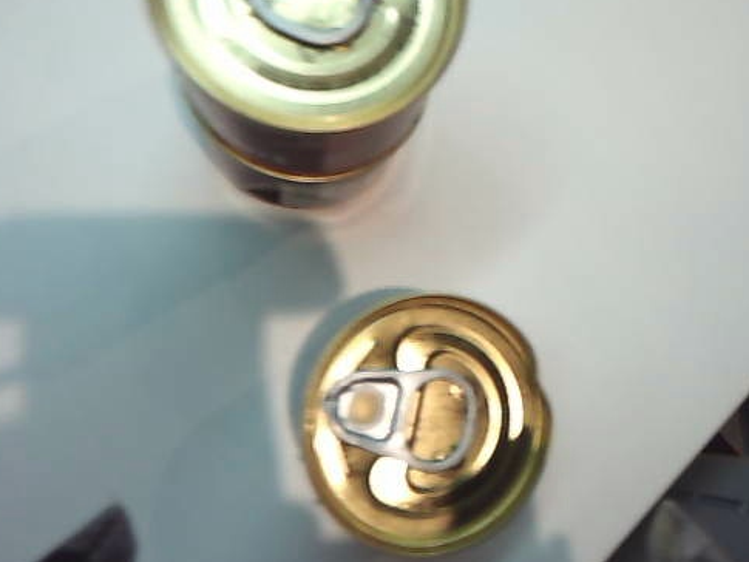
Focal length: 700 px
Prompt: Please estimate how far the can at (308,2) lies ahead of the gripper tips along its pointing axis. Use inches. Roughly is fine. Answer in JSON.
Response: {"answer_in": 2}

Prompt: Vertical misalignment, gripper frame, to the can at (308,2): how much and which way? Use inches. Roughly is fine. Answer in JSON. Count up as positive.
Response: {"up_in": 2}

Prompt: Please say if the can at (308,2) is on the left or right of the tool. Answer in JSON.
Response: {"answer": "left"}

